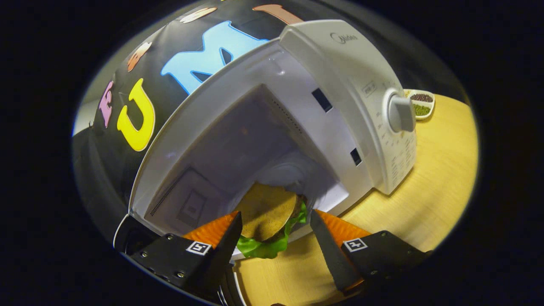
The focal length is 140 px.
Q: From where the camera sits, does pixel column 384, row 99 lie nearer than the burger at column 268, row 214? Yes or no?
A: yes
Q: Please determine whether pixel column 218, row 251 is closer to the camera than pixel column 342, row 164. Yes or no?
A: yes
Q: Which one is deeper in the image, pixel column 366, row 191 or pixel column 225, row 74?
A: pixel column 366, row 191
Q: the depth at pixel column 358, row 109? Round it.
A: approx. 9 cm
